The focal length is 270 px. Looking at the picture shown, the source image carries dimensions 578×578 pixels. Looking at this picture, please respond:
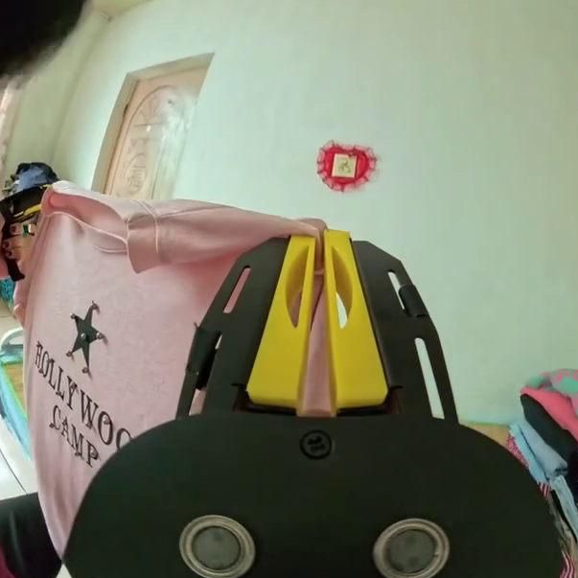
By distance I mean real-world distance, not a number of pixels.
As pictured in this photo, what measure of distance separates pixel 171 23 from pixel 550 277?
4.649 metres

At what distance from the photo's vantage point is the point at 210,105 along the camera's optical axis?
1.981 m

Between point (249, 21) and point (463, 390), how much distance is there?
354.7 centimetres

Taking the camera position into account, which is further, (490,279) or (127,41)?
(127,41)

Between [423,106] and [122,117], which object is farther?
[122,117]

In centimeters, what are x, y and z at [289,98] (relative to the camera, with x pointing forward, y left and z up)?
(167.1, 2.2, 140.1)

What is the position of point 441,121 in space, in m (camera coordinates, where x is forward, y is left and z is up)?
(1.305, -0.967, 1.039)

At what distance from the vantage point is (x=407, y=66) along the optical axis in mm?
1300

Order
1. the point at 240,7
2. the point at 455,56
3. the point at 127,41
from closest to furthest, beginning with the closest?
the point at 455,56
the point at 240,7
the point at 127,41

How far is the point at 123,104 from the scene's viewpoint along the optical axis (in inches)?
103.53

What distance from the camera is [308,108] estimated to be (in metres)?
1.629

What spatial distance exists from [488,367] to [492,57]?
2.170 metres

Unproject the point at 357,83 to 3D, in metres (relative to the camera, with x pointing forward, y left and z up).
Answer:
(1.460, -0.452, 1.402)

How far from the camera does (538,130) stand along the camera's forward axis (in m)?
1.055

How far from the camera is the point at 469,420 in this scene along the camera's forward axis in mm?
1493

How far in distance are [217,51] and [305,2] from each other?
96.8 centimetres

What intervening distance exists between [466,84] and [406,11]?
0.821 meters

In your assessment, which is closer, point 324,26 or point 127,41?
point 324,26

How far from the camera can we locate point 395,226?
1.544m

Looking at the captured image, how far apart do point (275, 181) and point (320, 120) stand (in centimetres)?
54.7

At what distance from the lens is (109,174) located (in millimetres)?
2896

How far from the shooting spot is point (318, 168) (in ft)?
5.500

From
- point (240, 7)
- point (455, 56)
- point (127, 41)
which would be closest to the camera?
point (455, 56)
